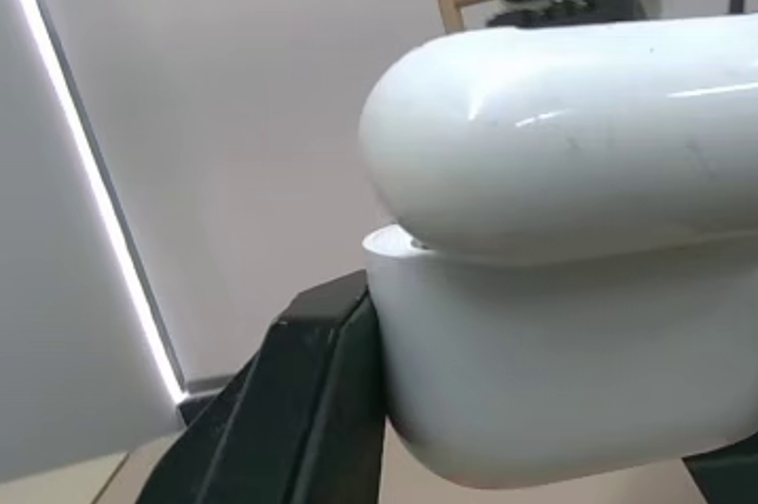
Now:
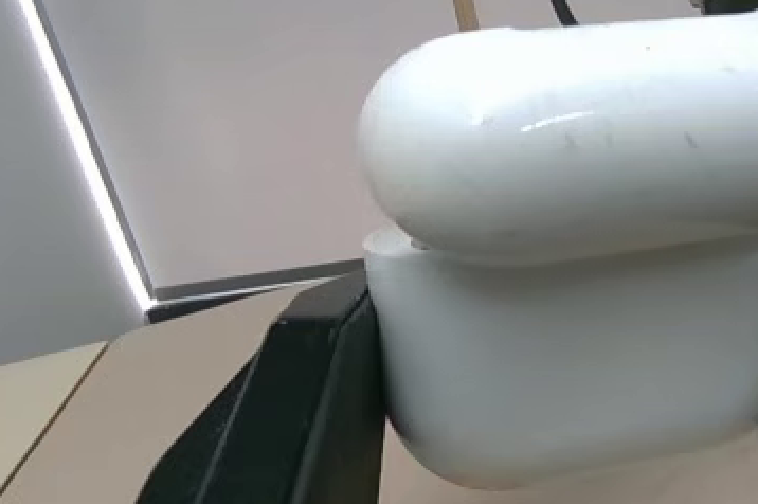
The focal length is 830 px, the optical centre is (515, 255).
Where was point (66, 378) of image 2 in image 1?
[89, 482]
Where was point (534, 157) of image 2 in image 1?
moved
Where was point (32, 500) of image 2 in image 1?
out of view
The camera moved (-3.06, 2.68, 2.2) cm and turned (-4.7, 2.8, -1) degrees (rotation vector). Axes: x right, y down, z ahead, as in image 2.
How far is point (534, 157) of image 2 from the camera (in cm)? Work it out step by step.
In image 1: it moved, so can't triangulate
Depth by eye ≈ 7.0 cm
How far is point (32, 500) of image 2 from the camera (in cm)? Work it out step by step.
In image 1: out of view, so can't triangulate
Depth by eye ≈ 44.8 cm
